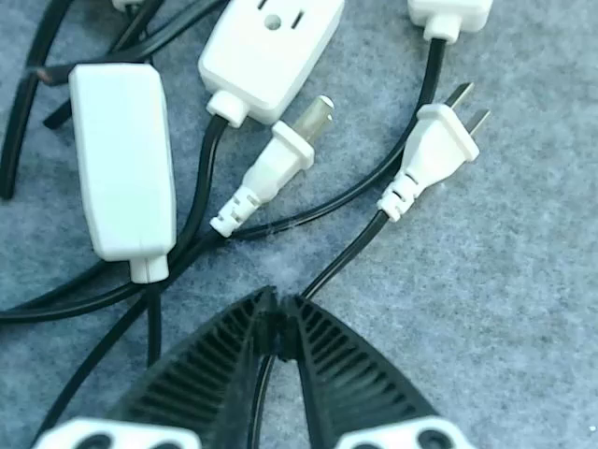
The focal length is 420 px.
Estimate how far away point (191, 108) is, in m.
0.14
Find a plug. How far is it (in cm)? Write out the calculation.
Pixel: (264, 47)
Edge pixels: (218, 21), (307, 75)
Size in the image = sqrt((307 - 218)^2 + (75 - 21)^2) = 104 px
True size: about 3.1 cm
Depth = focal length * true size / size in the image = 420 * 3.1 / 104 = 12.5 cm
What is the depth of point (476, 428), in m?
0.14
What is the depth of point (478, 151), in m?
0.15
